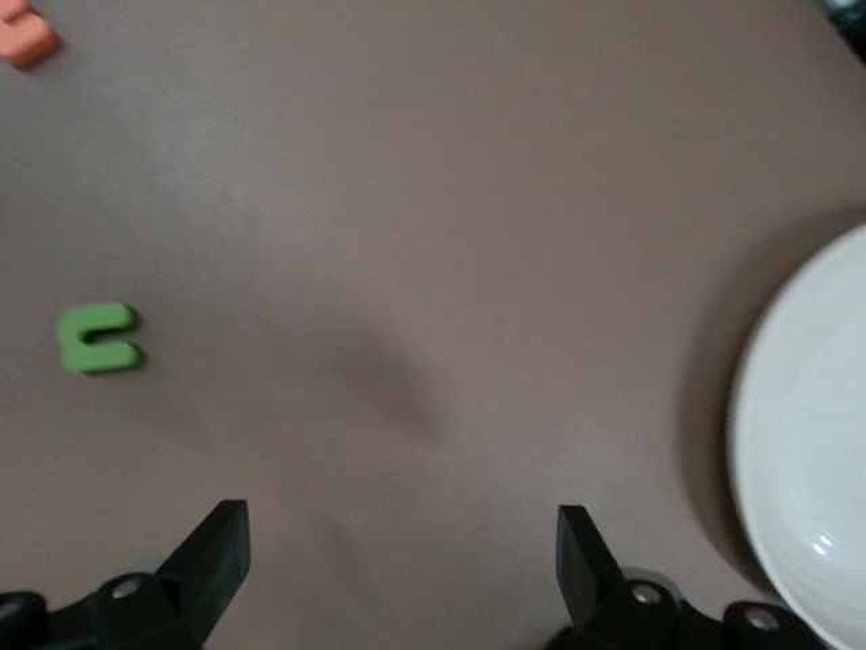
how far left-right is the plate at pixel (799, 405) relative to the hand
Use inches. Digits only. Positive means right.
7.1
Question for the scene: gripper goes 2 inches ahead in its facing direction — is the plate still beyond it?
Yes.
